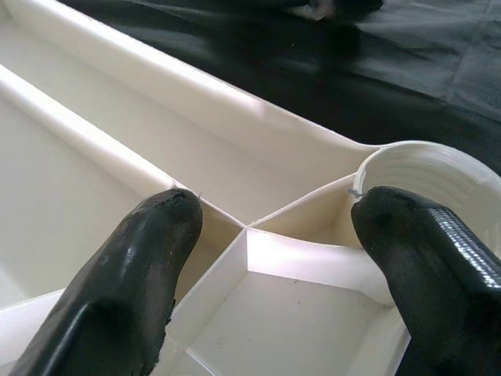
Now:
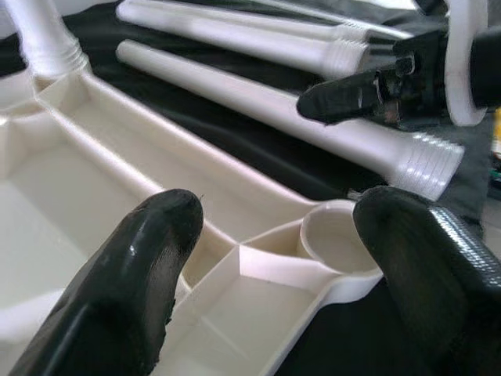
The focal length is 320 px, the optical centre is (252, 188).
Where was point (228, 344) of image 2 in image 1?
out of view
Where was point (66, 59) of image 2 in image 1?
out of view
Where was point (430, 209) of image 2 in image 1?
on the gripper
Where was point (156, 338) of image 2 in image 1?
on the gripper
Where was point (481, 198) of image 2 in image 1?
out of view
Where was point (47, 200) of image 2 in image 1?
out of view
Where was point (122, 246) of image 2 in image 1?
on the gripper
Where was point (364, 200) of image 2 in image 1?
on the gripper
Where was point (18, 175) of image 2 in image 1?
out of view
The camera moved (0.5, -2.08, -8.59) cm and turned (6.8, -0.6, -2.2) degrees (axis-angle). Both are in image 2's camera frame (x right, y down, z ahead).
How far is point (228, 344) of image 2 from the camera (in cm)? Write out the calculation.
Match in image 1: out of view, so can't triangulate
Estimated depth: about 16.2 cm
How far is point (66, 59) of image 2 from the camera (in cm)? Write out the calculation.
Match in image 1: out of view, so can't triangulate
Estimated depth: about 28.7 cm
